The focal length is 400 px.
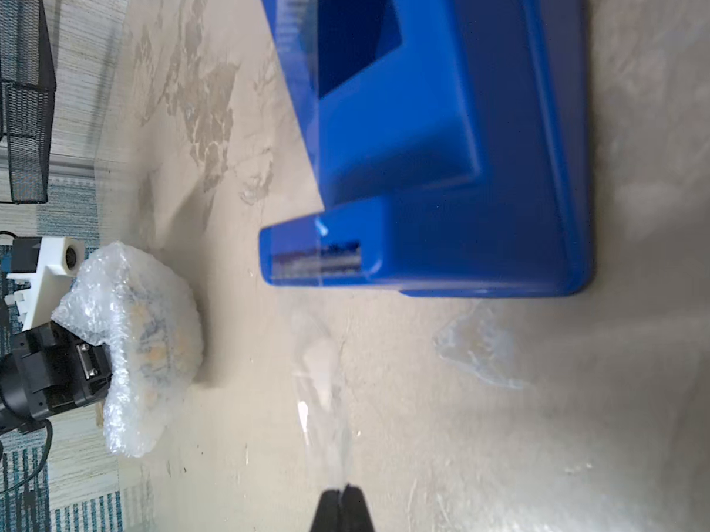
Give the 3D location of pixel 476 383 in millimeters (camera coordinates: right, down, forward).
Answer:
(39, 36, 128)

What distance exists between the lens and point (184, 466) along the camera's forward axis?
37.2 centimetres

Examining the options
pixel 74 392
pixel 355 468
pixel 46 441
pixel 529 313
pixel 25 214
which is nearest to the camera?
pixel 529 313

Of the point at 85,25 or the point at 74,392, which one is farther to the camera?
the point at 85,25

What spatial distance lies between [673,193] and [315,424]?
0.167 metres

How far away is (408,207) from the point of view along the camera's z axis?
6.8 cm

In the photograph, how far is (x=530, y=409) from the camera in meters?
0.114

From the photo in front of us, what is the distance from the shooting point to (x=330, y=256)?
0.075 meters

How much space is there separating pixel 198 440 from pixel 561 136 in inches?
13.81

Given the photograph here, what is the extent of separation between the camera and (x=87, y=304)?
243 mm

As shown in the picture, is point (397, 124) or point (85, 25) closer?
point (397, 124)

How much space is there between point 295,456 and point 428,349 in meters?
0.116

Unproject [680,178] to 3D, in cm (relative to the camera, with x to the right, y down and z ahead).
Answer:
(7.1, -1.8, 9.0)

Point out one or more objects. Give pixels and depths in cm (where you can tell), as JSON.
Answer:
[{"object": "bowl", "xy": [157, 344], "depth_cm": 26.4}, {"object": "clear tape strip", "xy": [319, 367]}]

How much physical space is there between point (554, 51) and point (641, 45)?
0.025 metres

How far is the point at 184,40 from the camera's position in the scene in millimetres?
342

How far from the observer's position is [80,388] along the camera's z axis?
312mm

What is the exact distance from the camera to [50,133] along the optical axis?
0.546 metres
